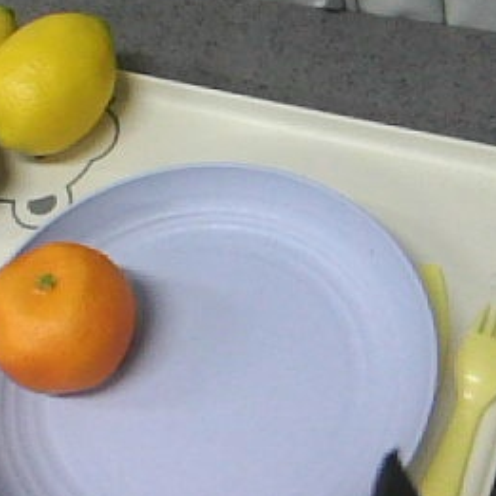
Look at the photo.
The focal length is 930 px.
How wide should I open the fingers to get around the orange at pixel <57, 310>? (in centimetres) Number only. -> 6.9
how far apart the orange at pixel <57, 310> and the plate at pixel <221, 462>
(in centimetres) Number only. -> 10.3
